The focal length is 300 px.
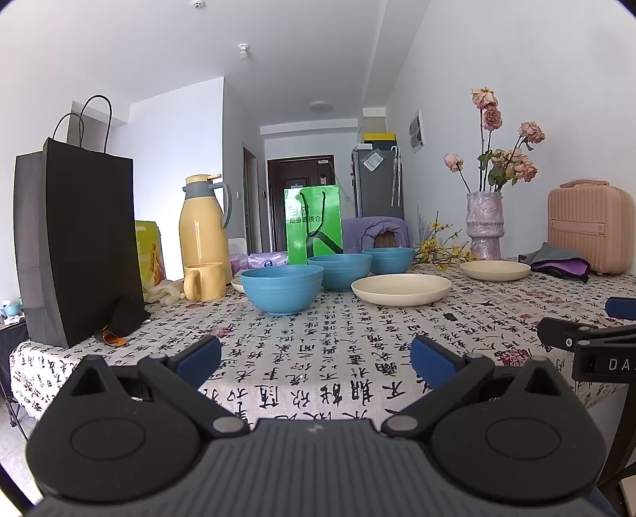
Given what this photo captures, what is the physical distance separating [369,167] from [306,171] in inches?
78.71

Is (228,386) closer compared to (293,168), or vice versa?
(228,386)

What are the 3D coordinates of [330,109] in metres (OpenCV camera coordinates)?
(0.204, -2.370, 4.097)

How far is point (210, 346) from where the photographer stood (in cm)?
12.5

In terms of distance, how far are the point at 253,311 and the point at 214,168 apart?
2.818m

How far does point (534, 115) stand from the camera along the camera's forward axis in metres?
0.856

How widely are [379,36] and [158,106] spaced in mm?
2587

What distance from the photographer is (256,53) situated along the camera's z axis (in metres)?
2.405

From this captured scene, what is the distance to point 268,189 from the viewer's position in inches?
201.78

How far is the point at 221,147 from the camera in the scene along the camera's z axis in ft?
9.463

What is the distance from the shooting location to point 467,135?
153.2cm

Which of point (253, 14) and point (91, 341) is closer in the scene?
point (91, 341)

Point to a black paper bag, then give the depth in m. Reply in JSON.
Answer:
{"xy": [75, 246], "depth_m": 0.356}

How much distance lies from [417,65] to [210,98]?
221.6 centimetres

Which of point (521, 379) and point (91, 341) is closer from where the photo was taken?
point (521, 379)

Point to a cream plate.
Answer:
(401, 288)

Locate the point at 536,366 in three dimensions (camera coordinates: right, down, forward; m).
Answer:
(0.071, 0.033, 0.073)

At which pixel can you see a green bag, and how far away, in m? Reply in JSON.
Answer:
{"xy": [314, 225], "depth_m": 0.894}

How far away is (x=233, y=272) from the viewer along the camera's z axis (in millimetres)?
913

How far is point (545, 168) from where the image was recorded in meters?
0.863
